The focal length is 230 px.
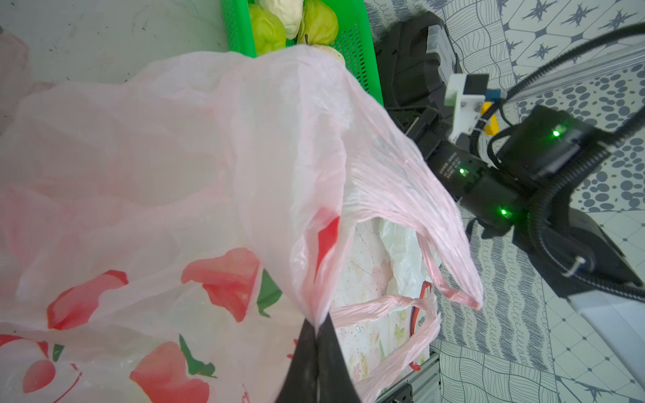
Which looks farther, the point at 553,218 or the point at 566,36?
the point at 566,36

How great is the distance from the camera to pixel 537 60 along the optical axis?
1.877 ft

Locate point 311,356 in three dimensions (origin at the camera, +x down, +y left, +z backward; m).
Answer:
(0.046, 0.002, -0.070)

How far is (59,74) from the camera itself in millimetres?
197

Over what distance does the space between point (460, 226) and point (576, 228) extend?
19.0cm

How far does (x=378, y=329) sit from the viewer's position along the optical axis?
1.626 ft

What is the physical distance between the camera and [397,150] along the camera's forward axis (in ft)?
0.376

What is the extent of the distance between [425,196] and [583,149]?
20.7 centimetres

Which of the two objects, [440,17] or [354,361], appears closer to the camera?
[354,361]

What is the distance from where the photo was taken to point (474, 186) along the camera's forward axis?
0.262m

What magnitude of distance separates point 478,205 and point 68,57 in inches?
17.03

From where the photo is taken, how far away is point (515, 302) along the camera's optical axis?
1.971ft

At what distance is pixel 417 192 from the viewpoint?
0.379ft

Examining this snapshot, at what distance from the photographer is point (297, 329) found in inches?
8.61

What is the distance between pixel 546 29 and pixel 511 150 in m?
0.491

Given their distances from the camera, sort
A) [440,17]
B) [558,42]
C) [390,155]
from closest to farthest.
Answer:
1. [390,155]
2. [440,17]
3. [558,42]

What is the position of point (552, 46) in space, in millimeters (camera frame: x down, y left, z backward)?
(-330, -553, -531)

